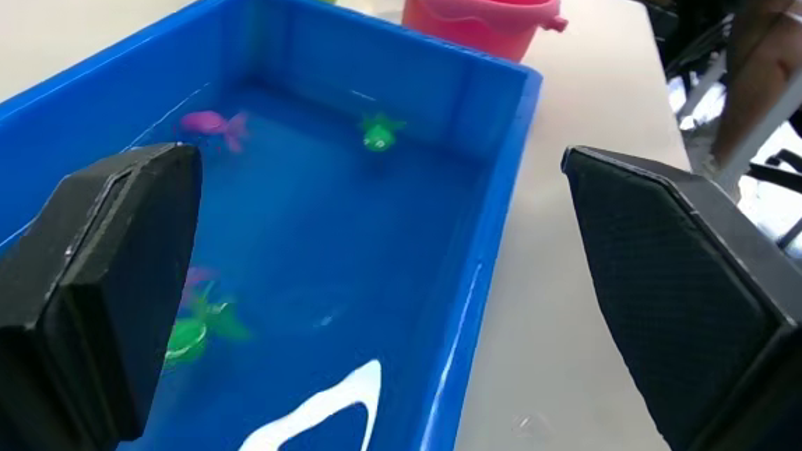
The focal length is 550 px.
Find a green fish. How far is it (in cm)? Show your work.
Position in the image: (380, 129)
Opposite edges: (361, 126), (394, 139)
Apparent span = √((394 - 361)² + (139 - 126)²) = 35 px
True span ≈ 2.3 cm
Depth = focal length × true span / apparent span = 550 × 2.3 / 35 = 36.1 cm
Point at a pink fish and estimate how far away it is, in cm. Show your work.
Position in the image: (207, 122)
Opposite edges: (196, 112), (245, 136)
Apparent span = √((245 - 196)² + (136 - 112)²) = 55 px
True span ≈ 3.1 cm
Depth = focal length × true span / apparent span = 550 × 3.1 / 55 = 31.0 cm
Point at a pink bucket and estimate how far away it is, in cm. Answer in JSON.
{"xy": [477, 2], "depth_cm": 33.6}
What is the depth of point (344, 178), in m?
0.312
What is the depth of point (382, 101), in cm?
33.7
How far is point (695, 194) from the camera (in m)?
0.069
